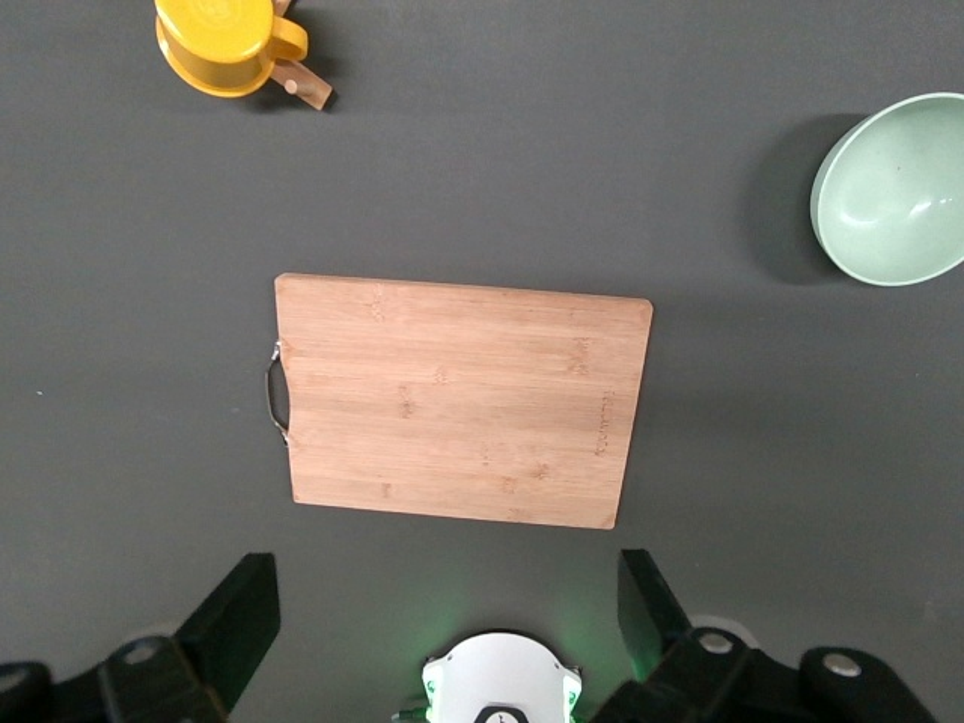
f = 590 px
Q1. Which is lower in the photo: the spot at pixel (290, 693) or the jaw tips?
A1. The spot at pixel (290, 693).

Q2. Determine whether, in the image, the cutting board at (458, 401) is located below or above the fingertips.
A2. Above.

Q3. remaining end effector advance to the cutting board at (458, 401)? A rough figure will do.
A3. Approximately 15 in.

